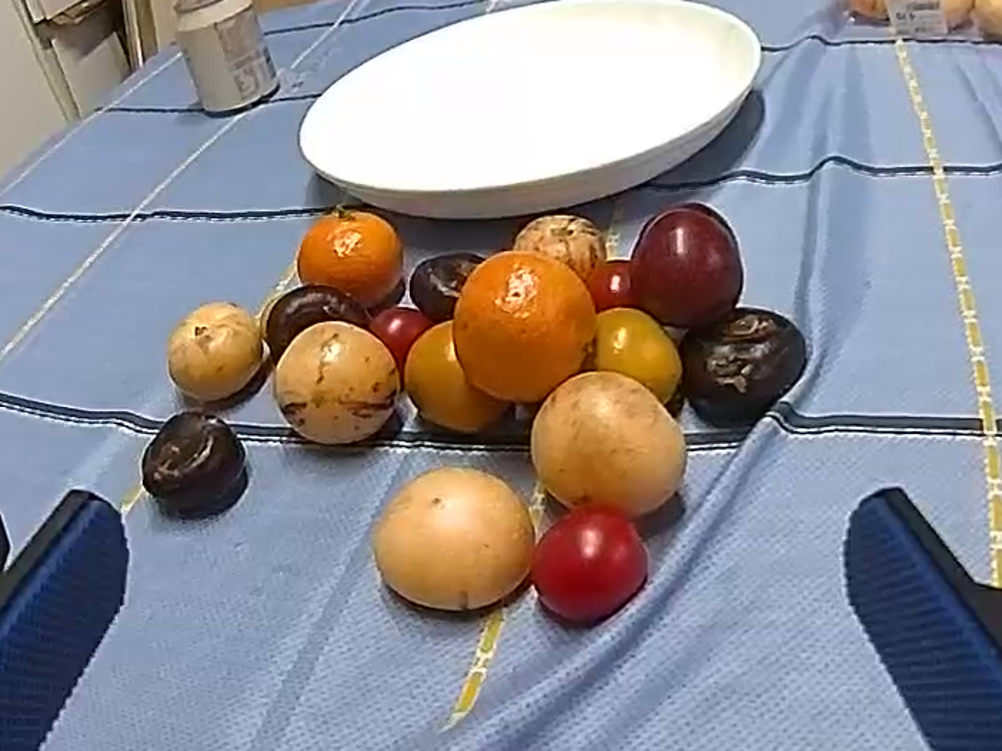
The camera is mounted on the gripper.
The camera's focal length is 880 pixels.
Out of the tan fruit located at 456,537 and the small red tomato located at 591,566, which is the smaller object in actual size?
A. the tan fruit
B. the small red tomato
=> B
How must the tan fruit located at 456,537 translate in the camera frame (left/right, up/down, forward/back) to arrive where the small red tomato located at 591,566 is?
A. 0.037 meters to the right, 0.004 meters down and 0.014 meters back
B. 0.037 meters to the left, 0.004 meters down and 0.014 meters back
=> A
